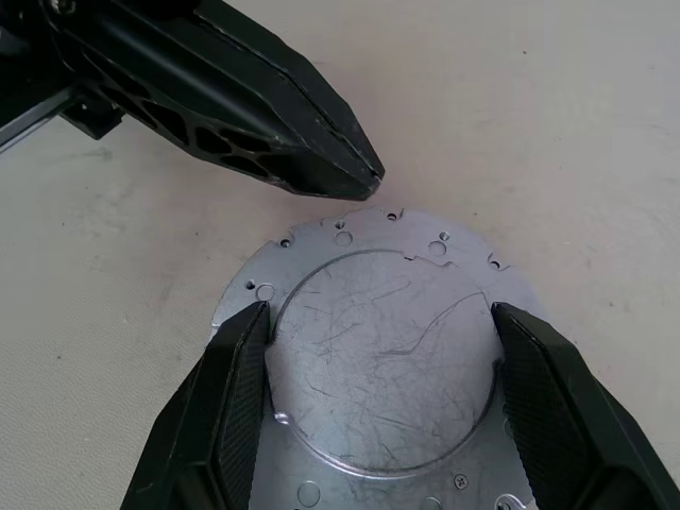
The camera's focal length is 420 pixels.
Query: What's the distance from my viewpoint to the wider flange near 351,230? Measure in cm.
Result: Around 11.3 centimetres.
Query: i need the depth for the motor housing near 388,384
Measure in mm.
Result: Around 92 millimetres.
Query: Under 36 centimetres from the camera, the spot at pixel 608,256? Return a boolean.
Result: True
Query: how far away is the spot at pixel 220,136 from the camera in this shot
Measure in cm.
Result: Around 8.9 centimetres.
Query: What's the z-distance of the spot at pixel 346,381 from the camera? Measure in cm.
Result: Around 9.2 centimetres.
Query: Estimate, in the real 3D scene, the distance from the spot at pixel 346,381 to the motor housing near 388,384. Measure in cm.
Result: Around 0.9 centimetres.
